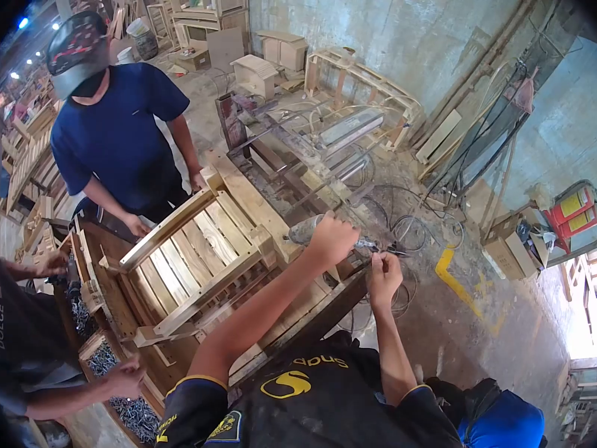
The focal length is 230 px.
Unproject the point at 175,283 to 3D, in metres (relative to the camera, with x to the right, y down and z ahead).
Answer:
(-0.390, 0.182, 0.631)

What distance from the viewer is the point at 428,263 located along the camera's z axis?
5.486ft

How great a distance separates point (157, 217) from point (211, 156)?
565 millimetres

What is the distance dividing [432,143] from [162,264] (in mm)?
2135

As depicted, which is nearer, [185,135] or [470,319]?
[185,135]

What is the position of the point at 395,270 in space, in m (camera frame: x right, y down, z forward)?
(0.214, 0.102, 0.466)

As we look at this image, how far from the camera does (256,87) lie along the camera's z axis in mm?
2218

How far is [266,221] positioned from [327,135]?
385 mm

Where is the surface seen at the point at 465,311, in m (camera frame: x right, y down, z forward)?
(1.450, 0.745, 1.489)

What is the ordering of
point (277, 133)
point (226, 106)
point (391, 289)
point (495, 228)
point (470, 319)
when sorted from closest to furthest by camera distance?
point (391, 289) → point (277, 133) → point (226, 106) → point (470, 319) → point (495, 228)

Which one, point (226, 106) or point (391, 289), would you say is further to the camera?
point (226, 106)

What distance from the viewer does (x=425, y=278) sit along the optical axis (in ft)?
5.301

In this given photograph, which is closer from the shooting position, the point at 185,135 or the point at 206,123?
the point at 185,135

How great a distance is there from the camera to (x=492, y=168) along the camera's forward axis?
1.325m

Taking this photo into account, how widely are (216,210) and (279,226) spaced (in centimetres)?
26.5

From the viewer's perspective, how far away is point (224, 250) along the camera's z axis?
0.678 meters

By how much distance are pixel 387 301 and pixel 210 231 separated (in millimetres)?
555

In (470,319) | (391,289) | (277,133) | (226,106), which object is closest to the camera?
(391,289)

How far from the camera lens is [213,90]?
2181 mm

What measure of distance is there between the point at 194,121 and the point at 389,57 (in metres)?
1.954

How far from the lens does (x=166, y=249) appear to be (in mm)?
667

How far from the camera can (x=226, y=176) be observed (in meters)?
0.640

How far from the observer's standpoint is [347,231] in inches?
17.42
